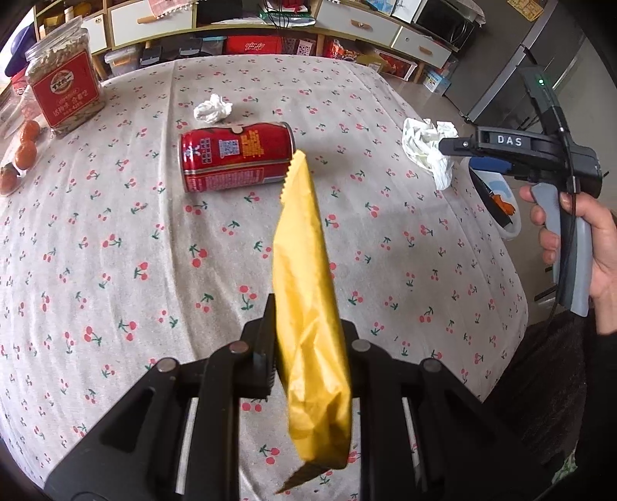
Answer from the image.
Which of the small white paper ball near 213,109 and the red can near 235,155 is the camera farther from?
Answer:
small white paper ball
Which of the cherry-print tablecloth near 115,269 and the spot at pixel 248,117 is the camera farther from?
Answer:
spot at pixel 248,117
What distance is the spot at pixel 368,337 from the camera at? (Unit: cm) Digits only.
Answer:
16.5
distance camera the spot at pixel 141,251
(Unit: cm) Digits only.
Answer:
14.9
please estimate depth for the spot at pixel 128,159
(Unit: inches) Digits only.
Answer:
6.9
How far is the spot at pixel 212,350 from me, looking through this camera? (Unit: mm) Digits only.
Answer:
135
